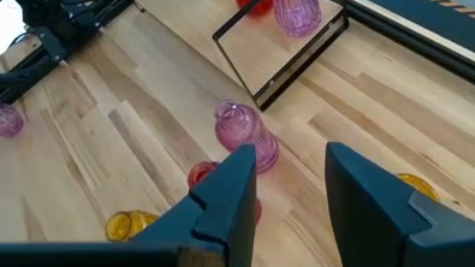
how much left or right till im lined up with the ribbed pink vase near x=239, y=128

Best guess: 30 mm left.

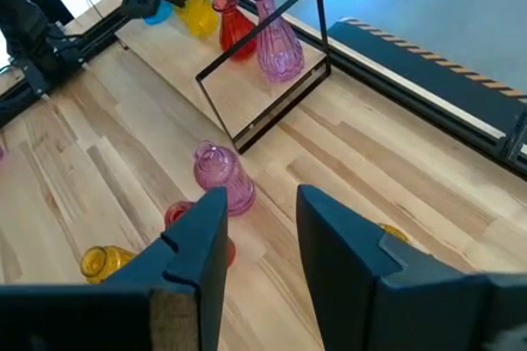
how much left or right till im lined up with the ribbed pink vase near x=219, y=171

Best guess: 20 mm left.

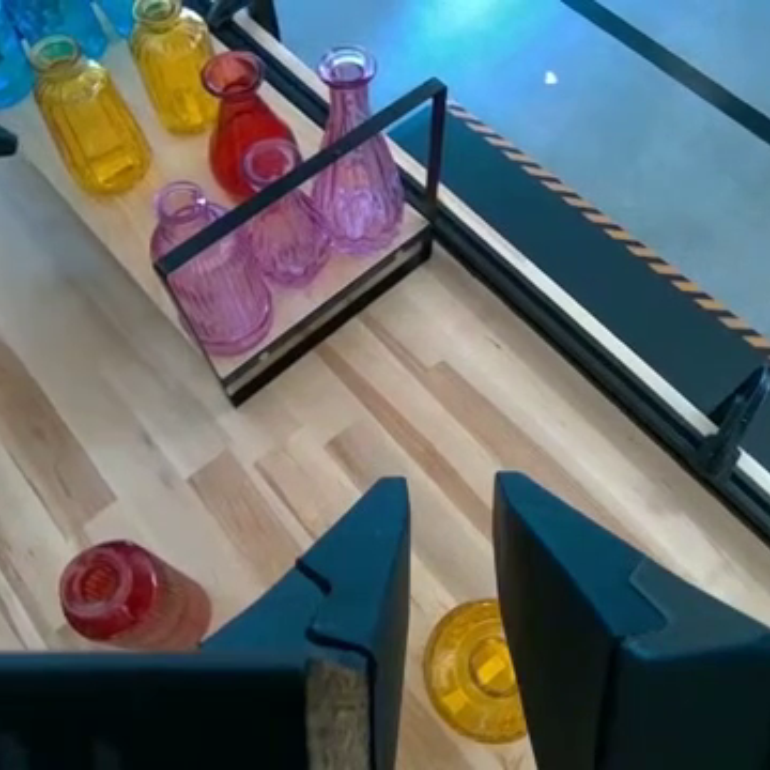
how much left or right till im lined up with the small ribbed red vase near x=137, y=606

Best guess: 136 mm left.

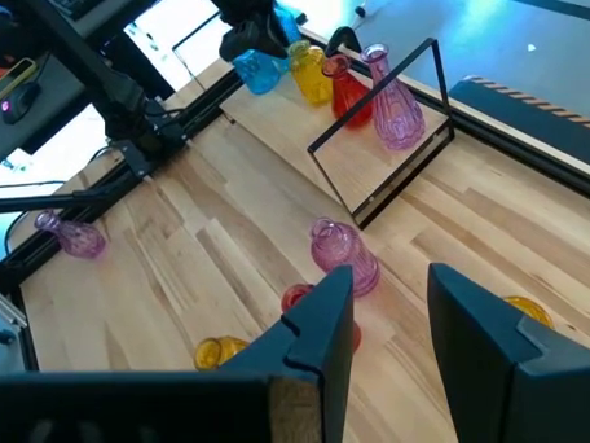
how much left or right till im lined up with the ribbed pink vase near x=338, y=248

Best guess: 27 mm left.

